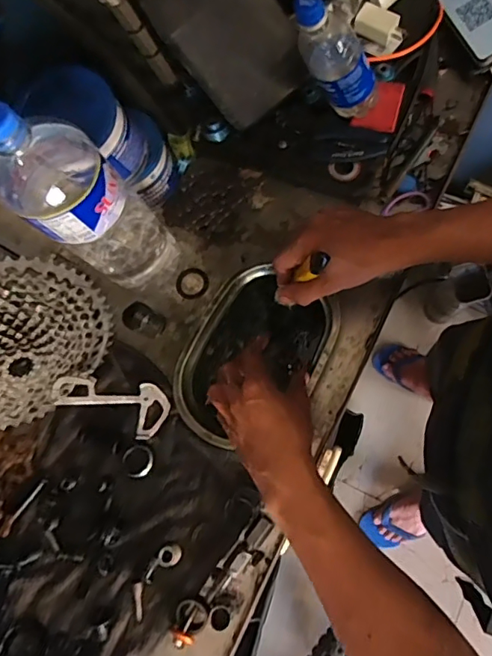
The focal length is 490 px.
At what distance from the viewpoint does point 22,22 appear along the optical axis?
0.482 meters

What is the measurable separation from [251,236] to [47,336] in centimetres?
26.1

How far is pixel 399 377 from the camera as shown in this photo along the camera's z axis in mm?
1322

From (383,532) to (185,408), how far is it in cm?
94.5

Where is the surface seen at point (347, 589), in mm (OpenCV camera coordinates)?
(84, 197, 397)

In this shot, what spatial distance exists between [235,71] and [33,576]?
59.9 cm

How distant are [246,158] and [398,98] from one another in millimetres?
217

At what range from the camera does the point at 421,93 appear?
0.611m

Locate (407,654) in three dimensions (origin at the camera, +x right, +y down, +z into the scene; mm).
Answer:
(118, 225, 359)

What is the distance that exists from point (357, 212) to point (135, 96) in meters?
0.303

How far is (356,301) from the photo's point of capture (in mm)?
598

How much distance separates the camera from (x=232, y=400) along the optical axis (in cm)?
50.9

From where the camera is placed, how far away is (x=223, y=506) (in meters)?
0.573

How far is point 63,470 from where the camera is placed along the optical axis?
0.633 metres

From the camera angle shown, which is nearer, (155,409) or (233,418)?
(233,418)

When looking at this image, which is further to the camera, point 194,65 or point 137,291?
point 137,291

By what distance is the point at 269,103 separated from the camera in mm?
586

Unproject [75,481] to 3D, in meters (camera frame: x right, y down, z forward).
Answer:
(-0.181, 0.165, 0.631)

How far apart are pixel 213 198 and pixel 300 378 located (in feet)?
0.900

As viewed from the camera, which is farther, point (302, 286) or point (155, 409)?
point (155, 409)

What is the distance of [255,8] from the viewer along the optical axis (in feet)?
1.734
